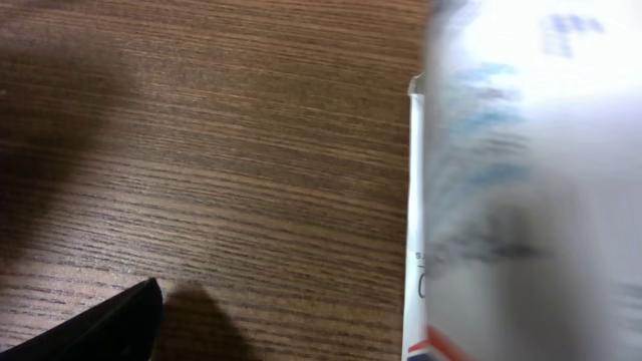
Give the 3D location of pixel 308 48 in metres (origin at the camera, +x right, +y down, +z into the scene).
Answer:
(-0.004, -0.055, 0.136)

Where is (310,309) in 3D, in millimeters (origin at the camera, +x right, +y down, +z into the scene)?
(-2, 40, 99)

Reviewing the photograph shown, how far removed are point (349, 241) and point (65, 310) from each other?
89 mm

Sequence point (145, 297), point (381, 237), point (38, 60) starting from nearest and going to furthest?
point (145, 297) → point (381, 237) → point (38, 60)

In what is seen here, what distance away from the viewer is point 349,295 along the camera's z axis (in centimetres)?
10.1

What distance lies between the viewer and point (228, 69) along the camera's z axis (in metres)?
0.131

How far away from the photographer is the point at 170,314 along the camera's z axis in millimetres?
98

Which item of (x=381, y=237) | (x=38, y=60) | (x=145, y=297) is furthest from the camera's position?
(x=38, y=60)

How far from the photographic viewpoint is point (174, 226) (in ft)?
0.353

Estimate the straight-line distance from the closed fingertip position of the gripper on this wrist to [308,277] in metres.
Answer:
0.009

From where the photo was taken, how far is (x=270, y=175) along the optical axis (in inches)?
4.53

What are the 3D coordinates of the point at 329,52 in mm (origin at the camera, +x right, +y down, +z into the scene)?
(5, -53, 136)

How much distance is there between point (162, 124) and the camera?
121mm

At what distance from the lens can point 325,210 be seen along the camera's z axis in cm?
11.1

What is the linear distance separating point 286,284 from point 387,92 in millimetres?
82

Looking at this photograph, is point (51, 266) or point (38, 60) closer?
point (51, 266)

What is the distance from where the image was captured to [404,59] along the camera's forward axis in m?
0.135

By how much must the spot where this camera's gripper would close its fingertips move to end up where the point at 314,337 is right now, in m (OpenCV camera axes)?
(-0.001, 0.012, 0.002)

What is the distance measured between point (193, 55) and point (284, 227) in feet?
0.270

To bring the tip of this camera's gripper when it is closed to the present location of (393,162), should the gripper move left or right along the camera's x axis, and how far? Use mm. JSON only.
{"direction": "right", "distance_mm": 28}

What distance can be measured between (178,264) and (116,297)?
0.081 feet

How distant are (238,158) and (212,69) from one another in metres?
0.042

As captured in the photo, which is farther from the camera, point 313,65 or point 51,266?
point 313,65

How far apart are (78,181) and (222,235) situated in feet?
0.182

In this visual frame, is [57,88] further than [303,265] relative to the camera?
Yes

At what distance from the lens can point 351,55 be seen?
0.136 m
